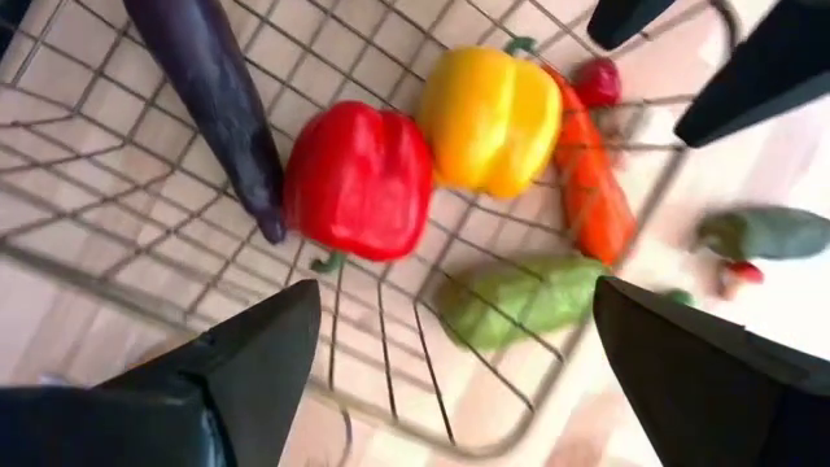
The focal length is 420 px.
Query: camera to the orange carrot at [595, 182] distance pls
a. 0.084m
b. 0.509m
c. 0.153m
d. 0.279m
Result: d.
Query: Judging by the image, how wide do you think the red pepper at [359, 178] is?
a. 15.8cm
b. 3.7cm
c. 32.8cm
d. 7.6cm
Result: d.
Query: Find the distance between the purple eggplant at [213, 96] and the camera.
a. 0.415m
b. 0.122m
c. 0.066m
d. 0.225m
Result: d.
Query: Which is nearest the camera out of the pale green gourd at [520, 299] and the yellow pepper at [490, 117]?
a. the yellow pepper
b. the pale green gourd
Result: a.
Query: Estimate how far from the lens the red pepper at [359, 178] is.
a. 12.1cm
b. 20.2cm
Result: b.
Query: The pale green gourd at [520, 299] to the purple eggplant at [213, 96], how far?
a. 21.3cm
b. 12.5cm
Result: a.
